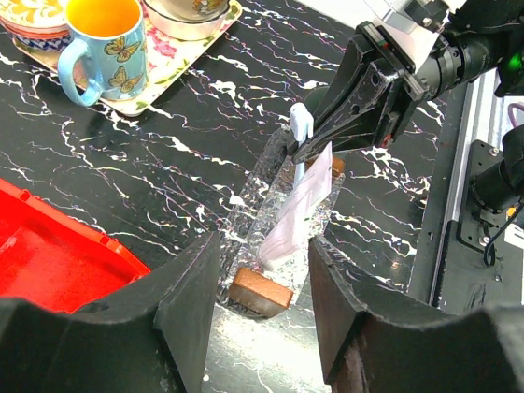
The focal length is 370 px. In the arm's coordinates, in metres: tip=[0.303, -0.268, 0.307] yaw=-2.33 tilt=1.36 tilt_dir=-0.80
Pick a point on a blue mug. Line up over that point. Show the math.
Blue mug: at (105, 17)
Spot straight below the gripper: (213, 335)
Error right in the image: about -0.170 m
Error up in the image: about 0.352 m
Image right, in the arm's axes = (cos(yaw), sin(yaw)) = (cos(-2.33), sin(-2.33)) = (-0.688, -0.725)
Image up, in the arm's axes = (-sin(yaw), cos(yaw)) = (0.725, -0.688)
Move = error right * image right + error up * image up = -0.170 * (-0.688, -0.725) + 0.352 * (0.725, -0.688) = (0.372, -0.119) m
Goal = tip + move = (0.303, -0.268) + (0.372, -0.119) = (0.675, -0.387) m
Distance to move = sqrt(0.372^2 + (-0.119)^2) = 0.391 m
Already lined up (within 0.02 m)? 0.391 >= 0.02, so no
